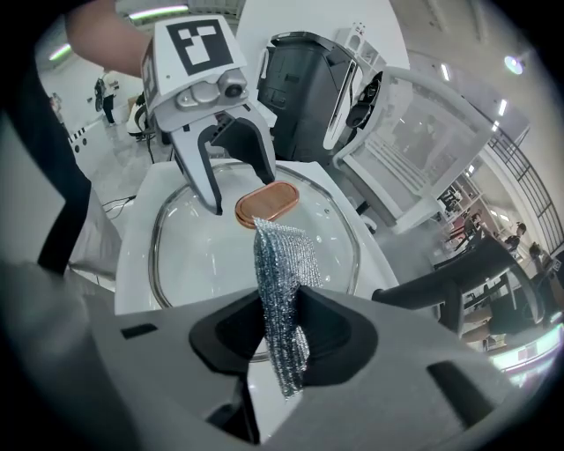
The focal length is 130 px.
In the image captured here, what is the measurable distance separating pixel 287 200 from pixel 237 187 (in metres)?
0.143

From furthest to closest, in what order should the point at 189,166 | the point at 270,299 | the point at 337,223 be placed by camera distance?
1. the point at 337,223
2. the point at 189,166
3. the point at 270,299

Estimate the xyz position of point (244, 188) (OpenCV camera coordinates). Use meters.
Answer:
(-0.077, -0.062, 0.240)

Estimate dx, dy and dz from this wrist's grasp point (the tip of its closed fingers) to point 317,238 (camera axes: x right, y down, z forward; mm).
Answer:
(61, -24, 108)

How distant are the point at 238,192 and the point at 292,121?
0.895 metres

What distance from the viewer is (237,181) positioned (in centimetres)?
24.0

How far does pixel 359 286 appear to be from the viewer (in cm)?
17.8

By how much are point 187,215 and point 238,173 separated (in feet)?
0.412

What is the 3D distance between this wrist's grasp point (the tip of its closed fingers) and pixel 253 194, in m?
0.086

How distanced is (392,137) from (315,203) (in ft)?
1.783

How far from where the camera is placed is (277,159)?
1.077 metres

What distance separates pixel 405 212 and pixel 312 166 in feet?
1.432

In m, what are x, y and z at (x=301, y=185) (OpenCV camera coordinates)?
(0.035, -0.075, 0.270)

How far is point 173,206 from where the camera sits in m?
0.168

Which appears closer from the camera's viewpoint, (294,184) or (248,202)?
(248,202)

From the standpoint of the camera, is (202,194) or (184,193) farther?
(184,193)

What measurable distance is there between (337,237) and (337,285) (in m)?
0.084

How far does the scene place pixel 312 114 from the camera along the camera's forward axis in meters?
0.789

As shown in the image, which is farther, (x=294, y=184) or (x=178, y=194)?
(x=294, y=184)

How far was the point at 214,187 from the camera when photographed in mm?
122

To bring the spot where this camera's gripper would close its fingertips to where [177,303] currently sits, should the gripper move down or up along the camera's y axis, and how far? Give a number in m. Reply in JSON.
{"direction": "down", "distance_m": 0.040}

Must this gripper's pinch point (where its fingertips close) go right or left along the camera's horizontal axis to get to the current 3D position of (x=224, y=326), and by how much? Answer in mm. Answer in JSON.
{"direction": "left", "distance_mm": 22}

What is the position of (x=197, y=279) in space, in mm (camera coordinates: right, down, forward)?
(-105, 71, 133)

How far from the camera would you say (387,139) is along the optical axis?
444mm

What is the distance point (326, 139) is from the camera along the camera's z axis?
1.056 metres

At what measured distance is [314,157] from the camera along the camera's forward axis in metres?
1.170

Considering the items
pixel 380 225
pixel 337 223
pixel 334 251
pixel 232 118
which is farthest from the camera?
pixel 380 225
